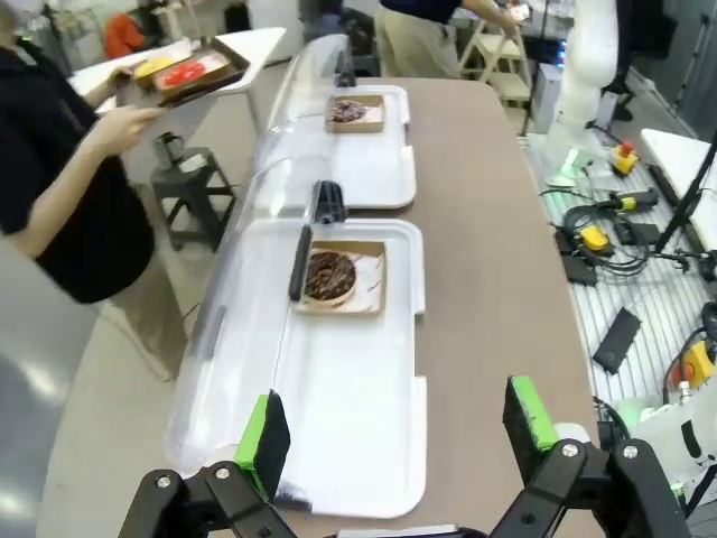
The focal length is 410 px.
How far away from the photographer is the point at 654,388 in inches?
24.31

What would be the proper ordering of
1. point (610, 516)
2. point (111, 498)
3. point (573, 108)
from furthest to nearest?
point (111, 498) → point (573, 108) → point (610, 516)

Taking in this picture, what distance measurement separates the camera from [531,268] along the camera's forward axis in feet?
2.067

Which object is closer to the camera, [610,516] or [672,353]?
[610,516]

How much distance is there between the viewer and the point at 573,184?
957mm

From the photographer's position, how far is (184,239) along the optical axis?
1.892 meters

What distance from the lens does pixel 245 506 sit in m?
0.087

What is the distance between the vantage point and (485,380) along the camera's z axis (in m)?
0.520

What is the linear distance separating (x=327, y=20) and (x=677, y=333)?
255.4 cm

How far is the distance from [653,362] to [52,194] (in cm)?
113.1

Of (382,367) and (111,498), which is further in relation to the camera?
(111,498)

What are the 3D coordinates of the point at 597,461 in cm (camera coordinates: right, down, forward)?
(6.9, 5.4, 9.4)

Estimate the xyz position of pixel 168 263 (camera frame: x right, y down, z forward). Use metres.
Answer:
(-0.912, -0.045, 1.824)

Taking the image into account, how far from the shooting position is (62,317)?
1.693 meters

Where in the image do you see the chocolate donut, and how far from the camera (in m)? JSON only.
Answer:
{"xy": [331, 277], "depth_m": 0.600}

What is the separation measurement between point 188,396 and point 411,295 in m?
0.343

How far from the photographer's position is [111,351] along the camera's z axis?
1.582 meters

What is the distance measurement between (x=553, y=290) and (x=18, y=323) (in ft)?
8.030
